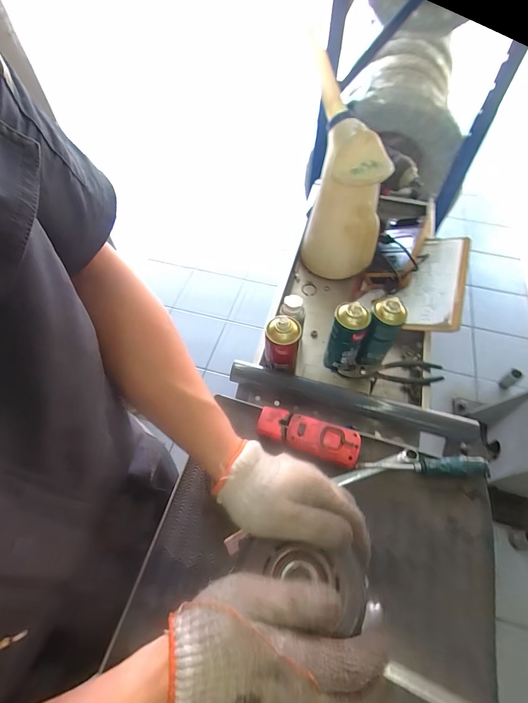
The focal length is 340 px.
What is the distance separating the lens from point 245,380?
0.647m

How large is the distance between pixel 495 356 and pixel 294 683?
1671 millimetres

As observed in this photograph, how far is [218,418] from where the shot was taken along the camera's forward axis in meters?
0.333

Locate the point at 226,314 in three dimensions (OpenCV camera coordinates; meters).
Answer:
(-0.236, -0.230, 2.134)

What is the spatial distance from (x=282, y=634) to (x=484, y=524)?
382mm

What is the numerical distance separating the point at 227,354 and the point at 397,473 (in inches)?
50.29

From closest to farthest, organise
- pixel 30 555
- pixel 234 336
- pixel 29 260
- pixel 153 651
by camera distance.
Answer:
pixel 29 260 < pixel 30 555 < pixel 153 651 < pixel 234 336

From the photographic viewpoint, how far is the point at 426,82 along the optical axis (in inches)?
66.21

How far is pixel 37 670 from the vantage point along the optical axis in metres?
0.250

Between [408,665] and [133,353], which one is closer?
[133,353]

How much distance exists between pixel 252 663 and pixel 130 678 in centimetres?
8.5

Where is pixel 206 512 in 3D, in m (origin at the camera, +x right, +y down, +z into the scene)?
(-0.082, 0.229, 0.486)

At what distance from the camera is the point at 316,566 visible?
12.04 inches

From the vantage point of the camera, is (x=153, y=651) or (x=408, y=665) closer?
(x=153, y=651)

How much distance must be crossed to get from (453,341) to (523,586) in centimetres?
94.3

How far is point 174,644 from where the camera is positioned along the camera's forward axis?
24.8cm

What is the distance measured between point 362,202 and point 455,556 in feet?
2.089

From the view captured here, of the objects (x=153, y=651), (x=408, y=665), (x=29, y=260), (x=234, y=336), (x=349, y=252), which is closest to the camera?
(x=29, y=260)

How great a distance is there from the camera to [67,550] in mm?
247

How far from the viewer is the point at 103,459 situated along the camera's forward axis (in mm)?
273

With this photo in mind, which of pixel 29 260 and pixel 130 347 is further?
pixel 130 347

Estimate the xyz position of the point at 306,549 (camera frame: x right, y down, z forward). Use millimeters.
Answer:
(38, 180, 311)

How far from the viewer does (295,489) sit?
312 millimetres
